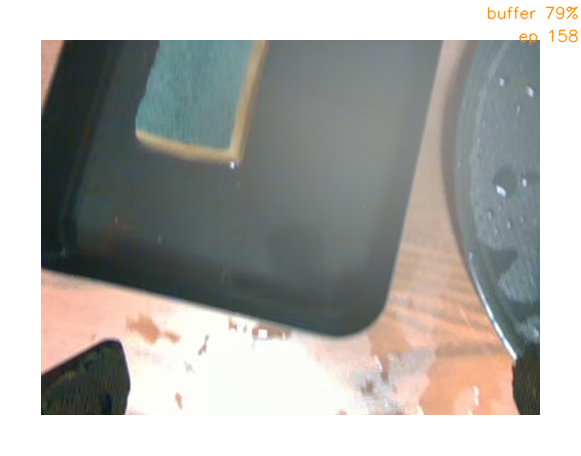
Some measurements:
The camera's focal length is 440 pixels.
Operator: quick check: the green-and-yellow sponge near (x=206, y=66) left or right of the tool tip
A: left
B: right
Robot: A
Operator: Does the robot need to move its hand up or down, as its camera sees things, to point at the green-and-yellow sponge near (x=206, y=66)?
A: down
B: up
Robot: B
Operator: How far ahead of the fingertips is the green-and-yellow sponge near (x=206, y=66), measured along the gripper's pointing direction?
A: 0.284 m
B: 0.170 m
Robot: B
